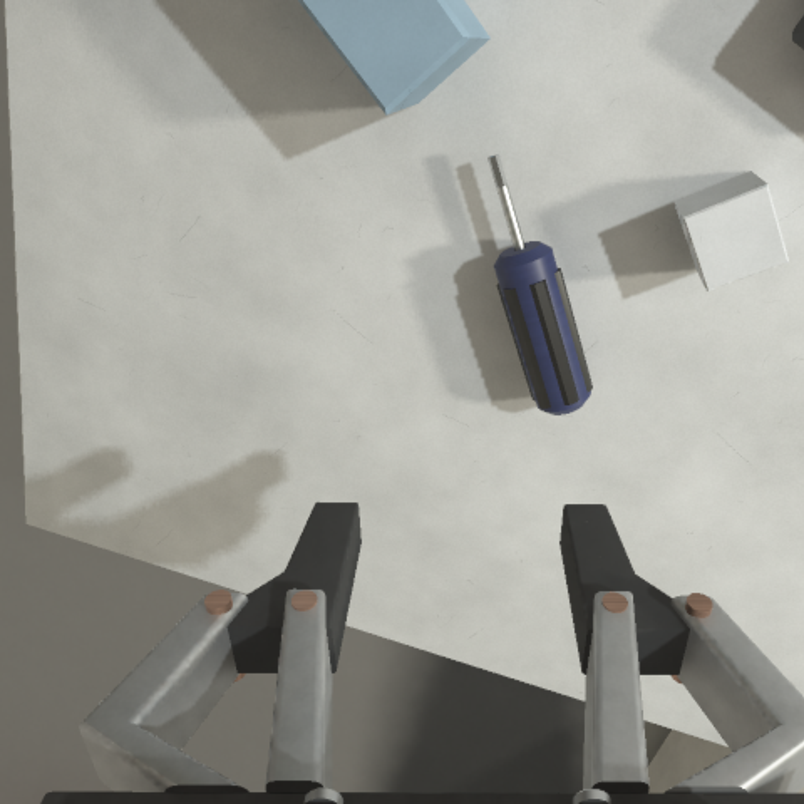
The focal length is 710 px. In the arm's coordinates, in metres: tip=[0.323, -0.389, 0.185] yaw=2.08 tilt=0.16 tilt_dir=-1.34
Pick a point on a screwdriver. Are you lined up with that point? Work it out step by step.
Screwdriver: at (540, 315)
Where the gripper would land: (511, 331)
Error right in the picture ≈ 0.011 m
Error up in the picture ≈ 0.015 m
Picture right, in the arm's axes = (cos(yaw), sin(yaw)) = (cos(2.08), sin(2.08)) = (-0.487, 0.873)
Picture up, in the arm's axes = (-sin(yaw), cos(yaw)) = (-0.873, -0.487)
Move = error right * picture right + error up * picture up = 0.011 * (-0.487, 0.873) + 0.015 * (-0.873, -0.487) = (-0.018, 0.002) m
Goal = tip + move = (0.323, -0.389) + (-0.018, 0.002) = (0.305, -0.387) m
Distance to move = sqrt((-0.018)^2 + 0.002^2) = 0.018 m
Lined up (within 0.02 m)? 0.018 < 0.02, so yes
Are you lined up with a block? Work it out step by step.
Block: at (732, 230)
Where the gripper would land: (511, 331)
Error right in the picture ≈ 0.066 m
Error up in the picture ≈ 0.047 m
Picture right, in the arm's axes = (cos(yaw), sin(yaw)) = (cos(2.08), sin(2.08)) = (-0.487, 0.873)
Picture up, in the arm's axes = (-sin(yaw), cos(yaw)) = (-0.873, -0.487)
Move = error right * picture right + error up * picture up = 0.066 * (-0.487, 0.873) + 0.047 * (-0.873, -0.487) = (-0.073, 0.035) m
Goal = tip + move = (0.323, -0.389) + (-0.073, 0.035) = (0.250, -0.354) m
Distance to move = sqrt((-0.073)^2 + 0.035^2) = 0.081 m
Lined up (within 0.02 m)? 0.081 >= 0.02, so no
